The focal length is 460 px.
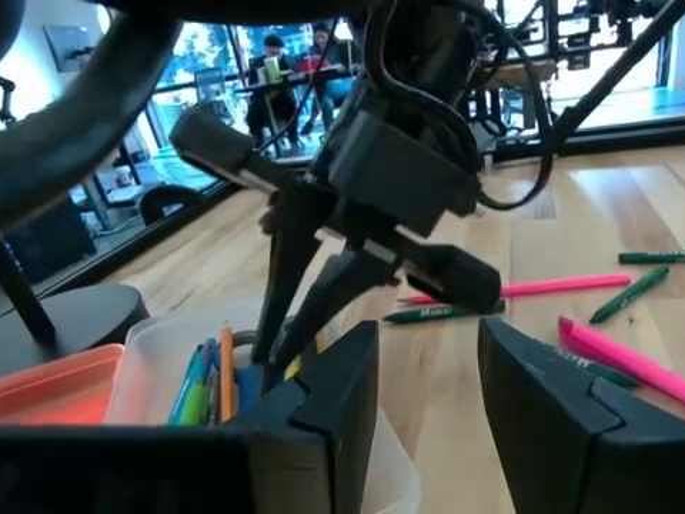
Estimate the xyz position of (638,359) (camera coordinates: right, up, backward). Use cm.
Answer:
(16.3, -5.6, -23.8)

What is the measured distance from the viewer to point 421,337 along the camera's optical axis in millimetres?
321

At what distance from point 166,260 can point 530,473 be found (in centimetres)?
54.1

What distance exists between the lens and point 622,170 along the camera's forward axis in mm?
525

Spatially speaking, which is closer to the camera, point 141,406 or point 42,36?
point 141,406

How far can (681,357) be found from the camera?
0.819 feet

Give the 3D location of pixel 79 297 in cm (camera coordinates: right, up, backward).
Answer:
(-23.6, -3.7, -43.9)

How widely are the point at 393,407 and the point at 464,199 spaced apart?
134 millimetres

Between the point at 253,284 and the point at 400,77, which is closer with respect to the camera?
the point at 400,77

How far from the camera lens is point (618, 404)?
0.201 ft

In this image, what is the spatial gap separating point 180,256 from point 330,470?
543 mm

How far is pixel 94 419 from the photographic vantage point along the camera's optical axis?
12.27 inches

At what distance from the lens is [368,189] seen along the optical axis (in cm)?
19.6

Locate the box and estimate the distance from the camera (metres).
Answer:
(159, 363), 0.334 metres

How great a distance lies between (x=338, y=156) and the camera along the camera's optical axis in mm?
202

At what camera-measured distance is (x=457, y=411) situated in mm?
251

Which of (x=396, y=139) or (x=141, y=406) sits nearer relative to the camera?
(x=396, y=139)

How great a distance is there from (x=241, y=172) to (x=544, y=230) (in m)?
0.313
